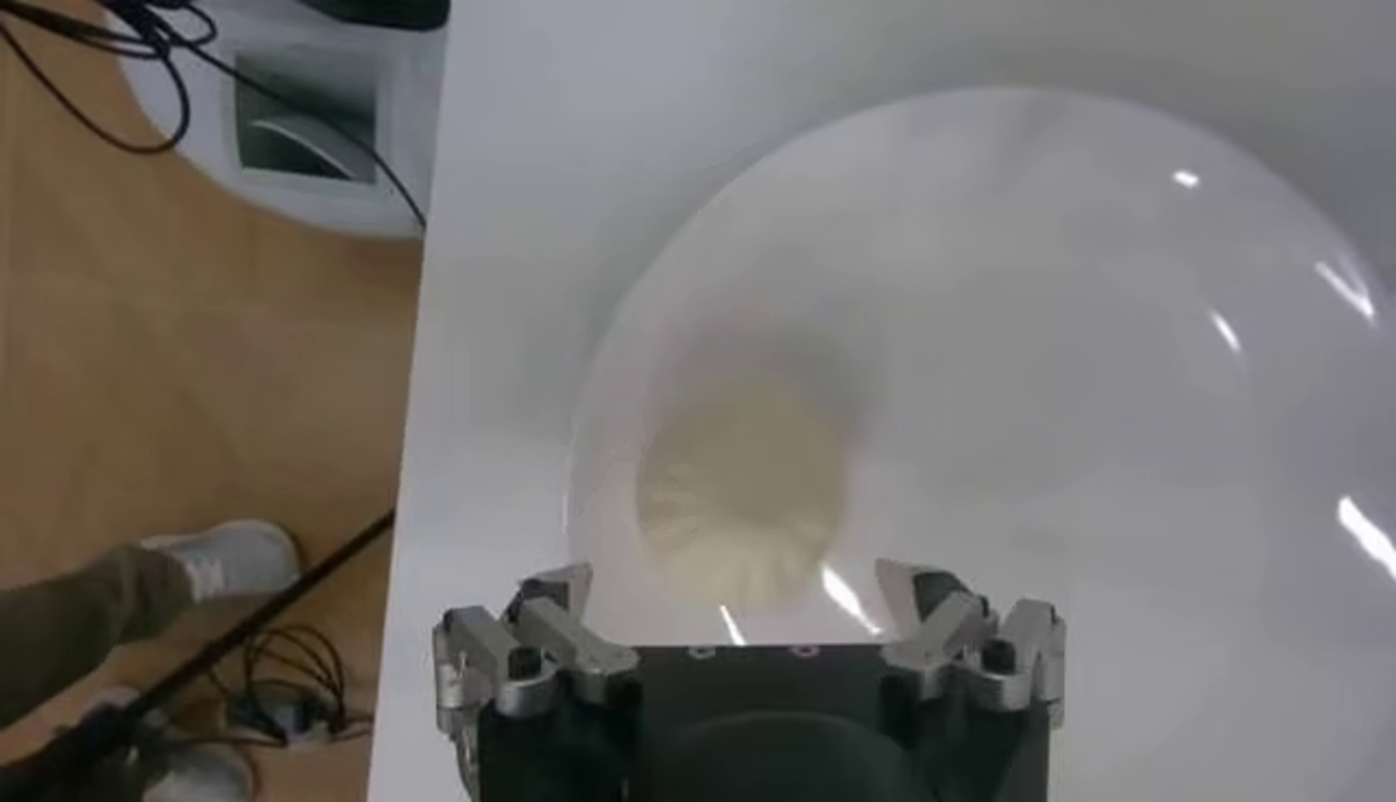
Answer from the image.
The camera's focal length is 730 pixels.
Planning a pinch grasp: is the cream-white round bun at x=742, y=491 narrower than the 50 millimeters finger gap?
No.

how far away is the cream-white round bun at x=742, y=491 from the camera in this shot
280 millimeters.

